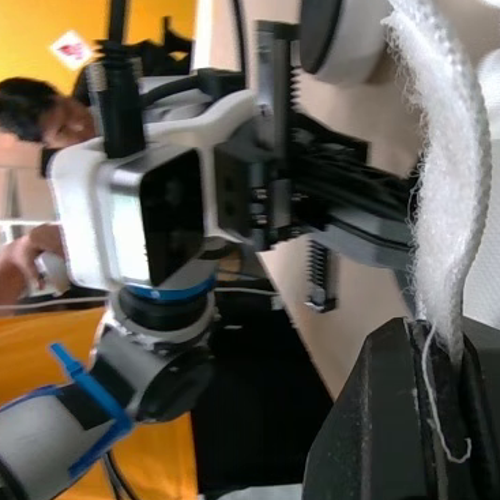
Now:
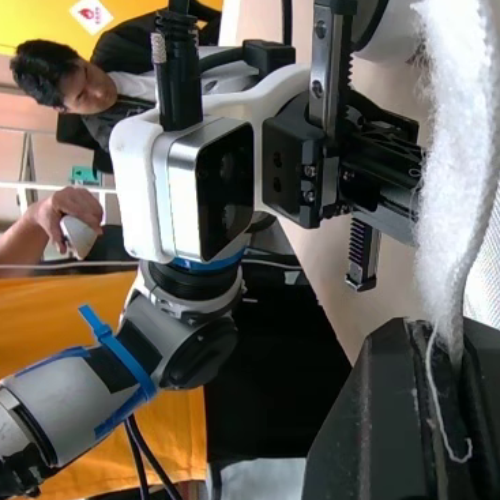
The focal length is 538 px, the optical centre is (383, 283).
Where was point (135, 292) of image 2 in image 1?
[106, 326]
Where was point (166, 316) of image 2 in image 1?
[139, 349]
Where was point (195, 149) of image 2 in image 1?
[138, 175]
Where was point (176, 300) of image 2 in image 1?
[147, 331]
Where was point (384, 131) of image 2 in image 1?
[335, 152]
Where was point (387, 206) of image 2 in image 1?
[338, 225]
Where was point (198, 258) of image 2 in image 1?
[149, 285]
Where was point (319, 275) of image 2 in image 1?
[293, 299]
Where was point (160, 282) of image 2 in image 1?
[130, 314]
